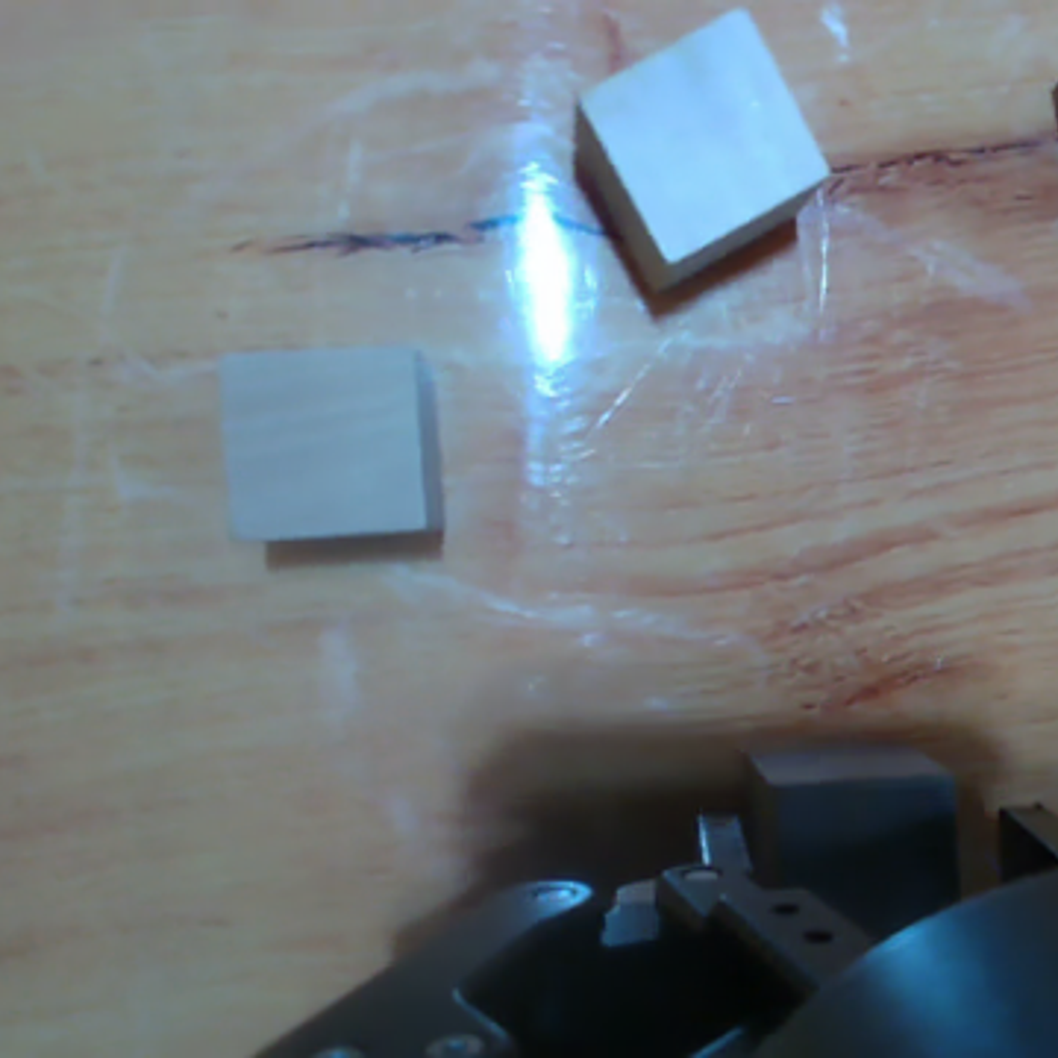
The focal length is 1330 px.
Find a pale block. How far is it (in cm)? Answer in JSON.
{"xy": [327, 409], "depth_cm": 20.3}
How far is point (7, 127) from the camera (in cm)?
22.9
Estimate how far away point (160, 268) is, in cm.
23.1
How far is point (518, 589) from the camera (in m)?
0.236
